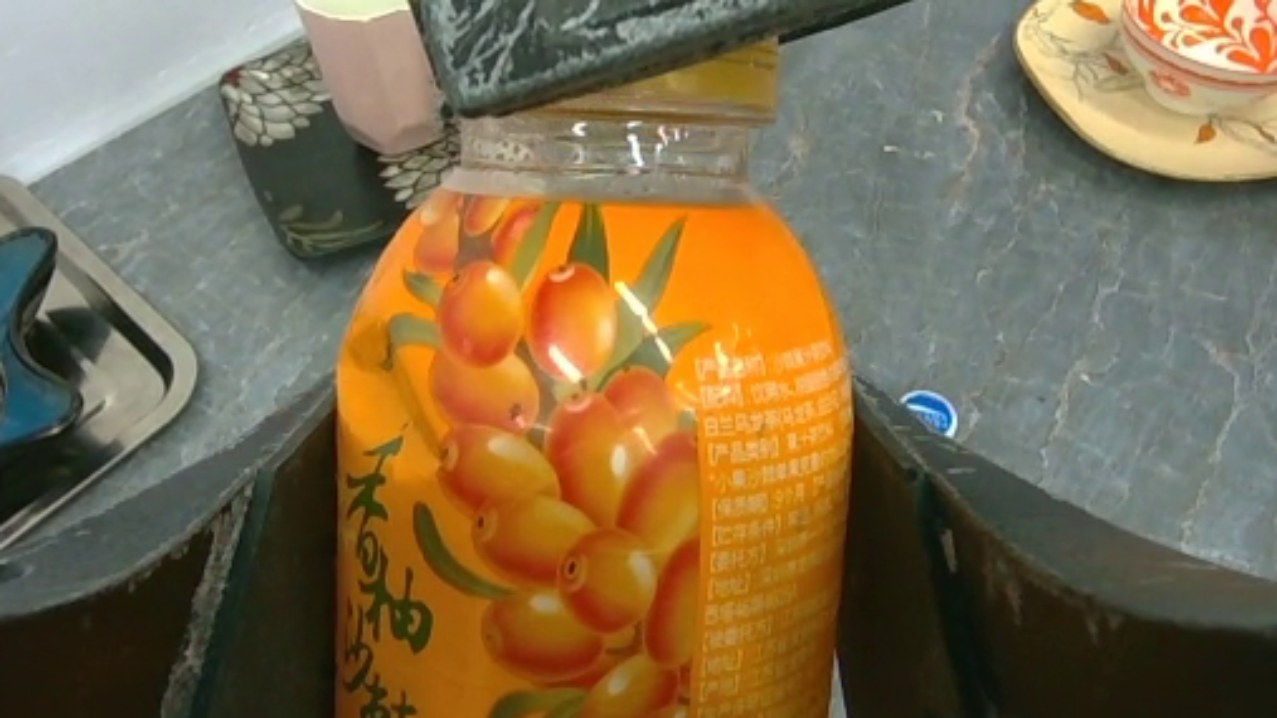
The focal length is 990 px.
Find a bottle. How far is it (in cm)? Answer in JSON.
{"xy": [598, 394], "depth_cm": 9.3}
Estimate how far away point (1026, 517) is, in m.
0.089
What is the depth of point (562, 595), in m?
0.093
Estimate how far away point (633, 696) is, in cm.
9.5
